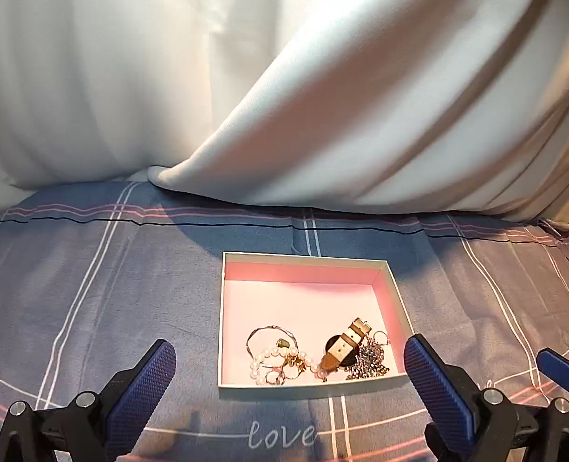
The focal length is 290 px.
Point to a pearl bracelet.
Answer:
(265, 362)

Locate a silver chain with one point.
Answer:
(369, 360)

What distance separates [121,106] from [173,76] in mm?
80

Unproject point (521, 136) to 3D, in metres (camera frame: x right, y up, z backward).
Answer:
(0.338, 0.147, -0.288)

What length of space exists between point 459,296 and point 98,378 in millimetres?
477

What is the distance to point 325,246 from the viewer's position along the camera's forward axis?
40.9 cm

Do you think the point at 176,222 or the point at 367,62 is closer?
the point at 367,62

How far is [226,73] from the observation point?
0.325 metres

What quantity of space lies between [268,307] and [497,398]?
0.915 feet

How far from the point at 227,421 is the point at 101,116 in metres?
0.399

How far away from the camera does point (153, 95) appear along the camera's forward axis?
31.1 centimetres

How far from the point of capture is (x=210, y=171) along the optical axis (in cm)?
30.2

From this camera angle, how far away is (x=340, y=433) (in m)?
0.218

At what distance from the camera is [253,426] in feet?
0.686

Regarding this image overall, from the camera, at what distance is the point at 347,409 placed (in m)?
0.238

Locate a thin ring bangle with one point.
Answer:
(270, 337)

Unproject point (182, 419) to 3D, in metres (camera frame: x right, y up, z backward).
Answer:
(-0.093, -0.166, -0.202)

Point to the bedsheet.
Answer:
(81, 316)

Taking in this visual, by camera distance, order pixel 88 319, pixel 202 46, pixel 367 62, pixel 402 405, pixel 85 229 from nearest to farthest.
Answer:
pixel 367 62 < pixel 402 405 < pixel 88 319 < pixel 202 46 < pixel 85 229

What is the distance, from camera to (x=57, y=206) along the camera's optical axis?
393 millimetres

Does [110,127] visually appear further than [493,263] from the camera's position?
No

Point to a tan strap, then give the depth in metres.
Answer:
[344,348], 0.241 metres
